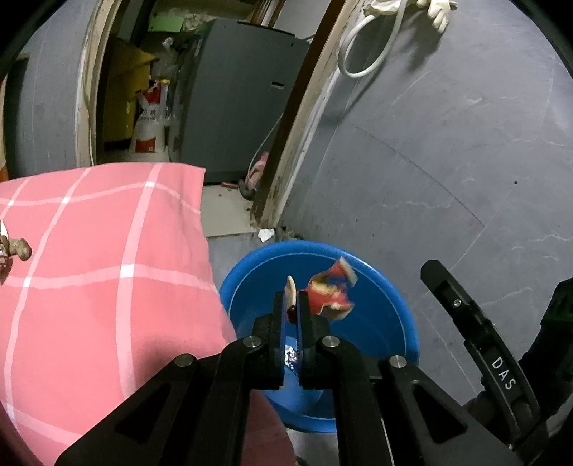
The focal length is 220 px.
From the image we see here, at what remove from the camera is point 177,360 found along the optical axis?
64 millimetres

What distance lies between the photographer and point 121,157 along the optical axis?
102.2 centimetres

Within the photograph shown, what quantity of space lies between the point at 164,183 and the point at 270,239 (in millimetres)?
758

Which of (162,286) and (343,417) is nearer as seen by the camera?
(343,417)

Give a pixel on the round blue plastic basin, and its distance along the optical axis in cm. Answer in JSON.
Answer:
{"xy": [401, 315], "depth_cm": 27.8}

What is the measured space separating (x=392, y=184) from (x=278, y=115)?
70.7cm

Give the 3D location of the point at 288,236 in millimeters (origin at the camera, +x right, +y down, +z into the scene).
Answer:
(4, -24, 937)

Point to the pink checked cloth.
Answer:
[90,268]

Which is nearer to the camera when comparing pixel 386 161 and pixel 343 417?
pixel 343 417

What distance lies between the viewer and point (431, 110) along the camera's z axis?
16.55 inches

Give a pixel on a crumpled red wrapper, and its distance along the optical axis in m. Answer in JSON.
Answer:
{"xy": [329, 296], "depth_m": 0.121}

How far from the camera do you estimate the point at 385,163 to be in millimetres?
585

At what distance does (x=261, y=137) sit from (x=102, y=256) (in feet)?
3.487

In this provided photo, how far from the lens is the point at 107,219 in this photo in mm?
130

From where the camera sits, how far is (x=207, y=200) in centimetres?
101.1

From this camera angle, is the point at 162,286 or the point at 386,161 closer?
the point at 162,286

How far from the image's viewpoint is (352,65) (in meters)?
0.531

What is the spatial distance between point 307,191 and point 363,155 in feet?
1.015

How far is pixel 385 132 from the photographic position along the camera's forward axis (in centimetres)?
55.9

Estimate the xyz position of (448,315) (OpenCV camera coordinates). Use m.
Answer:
(0.434, 0.201, 0.452)
